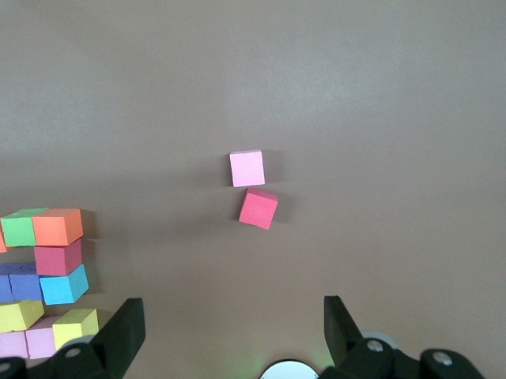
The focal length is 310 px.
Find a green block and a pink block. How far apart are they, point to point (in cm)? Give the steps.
Green block: at (16, 224), depth ~ 59.1 cm
Pink block: at (258, 205), depth ~ 58.3 cm
Gap across the image ~ 47.3 cm
Depth gap = 59.1 - 58.3 = 0.8 cm
Total distance = sqrt(gap across the image**2 + depth gap**2) = sqrt(47.3**2 + 0.8**2) = 47.3 cm
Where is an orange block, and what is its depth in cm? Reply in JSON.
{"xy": [57, 227], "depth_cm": 59.1}
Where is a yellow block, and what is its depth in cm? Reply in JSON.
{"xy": [77, 323], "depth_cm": 63.3}
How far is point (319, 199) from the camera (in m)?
0.637
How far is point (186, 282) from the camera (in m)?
0.679
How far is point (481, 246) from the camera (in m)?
0.656
